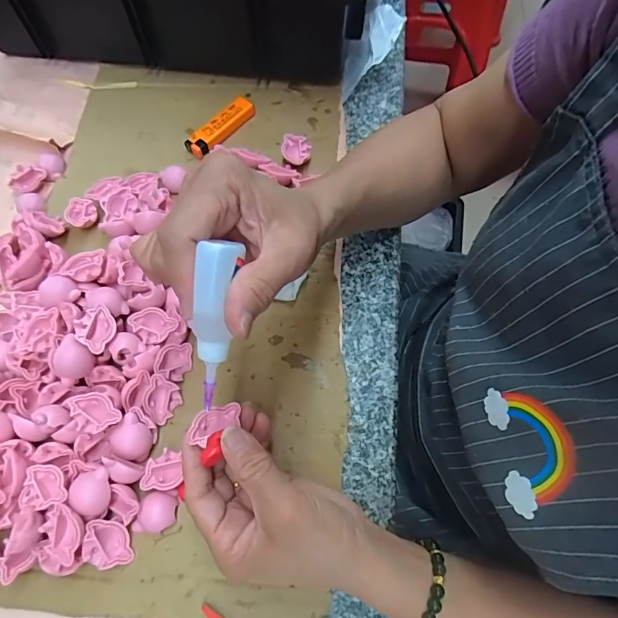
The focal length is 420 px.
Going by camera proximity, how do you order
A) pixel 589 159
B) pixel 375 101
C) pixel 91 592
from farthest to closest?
pixel 375 101, pixel 91 592, pixel 589 159

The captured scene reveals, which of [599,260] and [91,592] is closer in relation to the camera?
[599,260]

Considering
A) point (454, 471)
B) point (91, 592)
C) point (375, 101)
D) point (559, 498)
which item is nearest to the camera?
point (559, 498)

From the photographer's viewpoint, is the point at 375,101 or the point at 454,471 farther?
the point at 375,101

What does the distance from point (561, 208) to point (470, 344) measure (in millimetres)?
93

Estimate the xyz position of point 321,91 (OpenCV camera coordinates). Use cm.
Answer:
(1.2, -23.3, 48.8)

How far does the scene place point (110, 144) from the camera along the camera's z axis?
0.44 meters

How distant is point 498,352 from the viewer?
263 mm

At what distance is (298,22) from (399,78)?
128mm

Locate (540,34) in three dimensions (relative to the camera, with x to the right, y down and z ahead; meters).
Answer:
(0.137, -0.160, 0.276)

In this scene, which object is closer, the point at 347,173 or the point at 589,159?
the point at 589,159

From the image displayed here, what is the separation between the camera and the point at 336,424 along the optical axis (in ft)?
1.03

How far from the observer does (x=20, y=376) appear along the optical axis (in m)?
0.30

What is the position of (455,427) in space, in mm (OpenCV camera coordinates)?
(120, 100, 343)

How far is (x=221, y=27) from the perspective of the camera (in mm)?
455

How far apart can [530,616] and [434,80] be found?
1.84 metres

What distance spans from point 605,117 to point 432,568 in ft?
0.84

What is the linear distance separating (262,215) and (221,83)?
0.35 metres

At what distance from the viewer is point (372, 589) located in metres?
0.22

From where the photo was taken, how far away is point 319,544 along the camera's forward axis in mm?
217

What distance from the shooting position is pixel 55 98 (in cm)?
47.9

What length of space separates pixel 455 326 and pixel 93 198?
341 millimetres

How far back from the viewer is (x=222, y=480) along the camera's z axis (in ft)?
0.85
